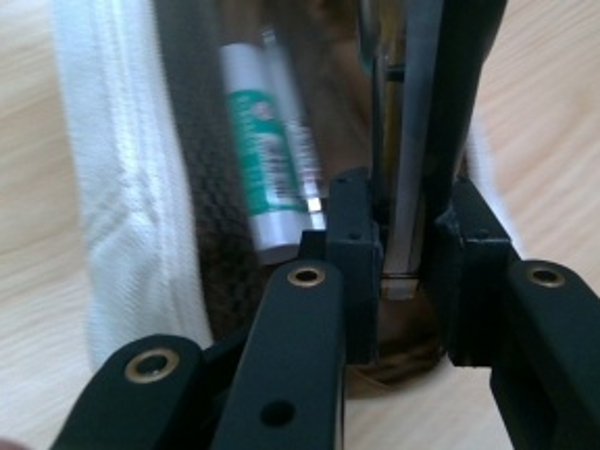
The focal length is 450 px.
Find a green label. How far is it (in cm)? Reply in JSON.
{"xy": [259, 130], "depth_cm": 19.0}
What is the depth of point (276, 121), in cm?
19.3
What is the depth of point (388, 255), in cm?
9.1
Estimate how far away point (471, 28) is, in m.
0.060
